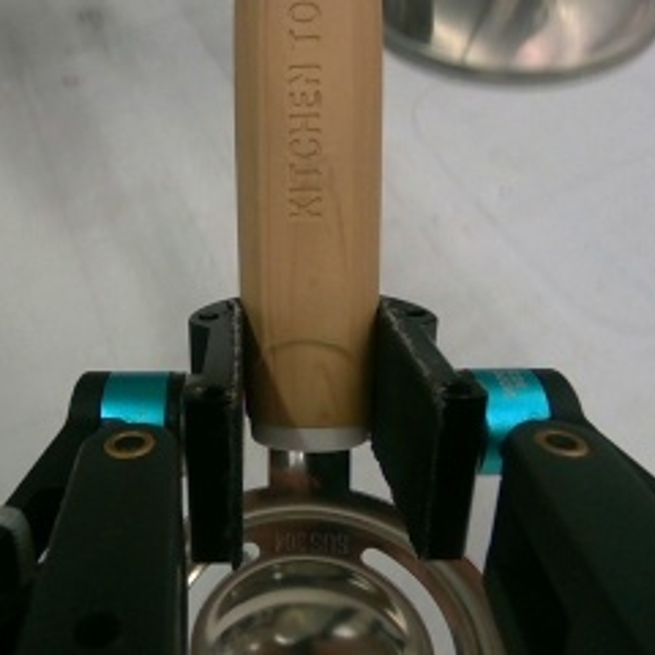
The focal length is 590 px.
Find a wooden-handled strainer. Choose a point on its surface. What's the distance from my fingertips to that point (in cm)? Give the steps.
Where the fingertips would meet: pixel (292, 371), depth: about 11.2 cm
Wooden-handled strainer: pixel (309, 206), depth: about 9.1 cm
Forward = object depth - fingertip depth = 9.1 - 11.2 = -2.1 cm
Right of the fingertips: about 0.1 cm
Down from the fingertips: about -2.7 cm
Straight-line distance = sqrt(forward^2 + right^2 + down^2) = sqrt((-2.1)^2 + 0.1^2 + (-2.7)^2) = 3.4 cm
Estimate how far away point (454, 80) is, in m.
0.27
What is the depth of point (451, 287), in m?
0.21
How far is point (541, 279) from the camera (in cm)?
20.9
